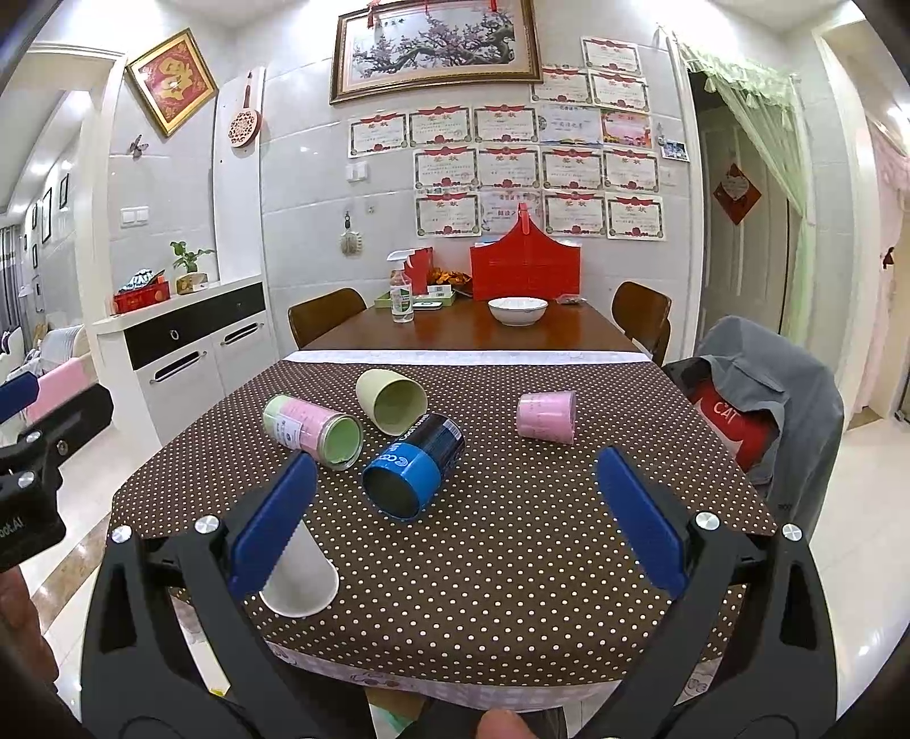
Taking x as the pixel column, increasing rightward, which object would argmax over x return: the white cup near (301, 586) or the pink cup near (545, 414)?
the pink cup
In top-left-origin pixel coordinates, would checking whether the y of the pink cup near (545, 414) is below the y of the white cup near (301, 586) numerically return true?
yes
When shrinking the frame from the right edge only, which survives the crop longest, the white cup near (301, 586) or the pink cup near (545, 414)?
the white cup
